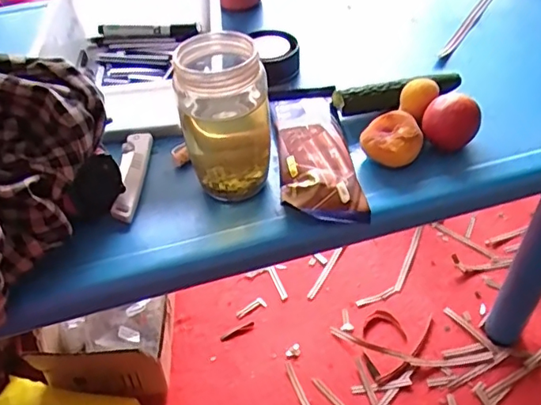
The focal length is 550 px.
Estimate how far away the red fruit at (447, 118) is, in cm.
52.4
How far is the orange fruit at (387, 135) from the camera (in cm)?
51.4
